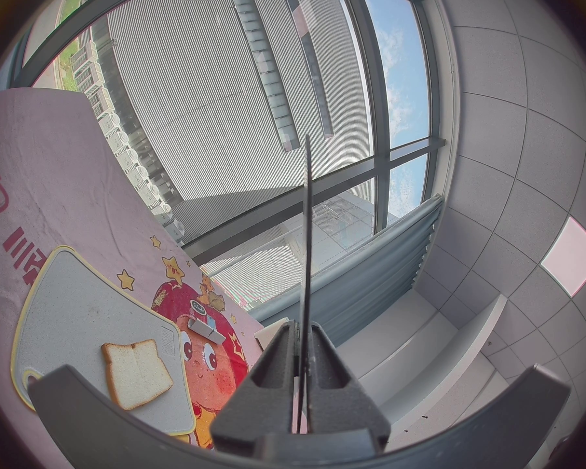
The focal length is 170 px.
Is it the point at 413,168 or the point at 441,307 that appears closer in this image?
the point at 413,168

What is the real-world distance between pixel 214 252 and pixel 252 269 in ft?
1.203

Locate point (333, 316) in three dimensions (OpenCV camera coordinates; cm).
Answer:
(39.7, 81.6, 156.7)

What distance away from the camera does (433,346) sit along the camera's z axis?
5.908ft

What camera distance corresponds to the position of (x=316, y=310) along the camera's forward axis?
3.833 ft

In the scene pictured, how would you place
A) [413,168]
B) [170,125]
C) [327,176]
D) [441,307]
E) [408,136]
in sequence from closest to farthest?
[170,125] → [327,176] → [408,136] → [413,168] → [441,307]

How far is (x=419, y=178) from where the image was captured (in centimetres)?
141.9

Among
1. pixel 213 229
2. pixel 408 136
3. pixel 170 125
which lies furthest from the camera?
pixel 408 136

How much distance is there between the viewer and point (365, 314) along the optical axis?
6.704 feet

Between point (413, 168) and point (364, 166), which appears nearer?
point (364, 166)

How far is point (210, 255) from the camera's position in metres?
0.794

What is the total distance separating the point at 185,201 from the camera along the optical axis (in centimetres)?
76.8

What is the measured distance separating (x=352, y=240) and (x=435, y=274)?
1.755 metres

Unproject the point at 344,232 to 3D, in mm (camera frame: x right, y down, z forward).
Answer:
(408, -16, 1328)

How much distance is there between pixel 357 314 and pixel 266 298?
1.249 meters

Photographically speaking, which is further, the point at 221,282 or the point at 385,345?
the point at 385,345

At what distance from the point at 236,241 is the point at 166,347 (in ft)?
2.099

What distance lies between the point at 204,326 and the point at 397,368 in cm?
284.7

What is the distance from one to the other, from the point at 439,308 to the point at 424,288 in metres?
0.449

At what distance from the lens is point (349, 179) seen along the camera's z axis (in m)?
0.937

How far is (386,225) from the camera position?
1.472m

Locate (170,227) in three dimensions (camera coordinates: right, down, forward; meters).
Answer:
(-0.658, -0.040, 0.793)

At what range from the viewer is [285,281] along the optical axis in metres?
1.296
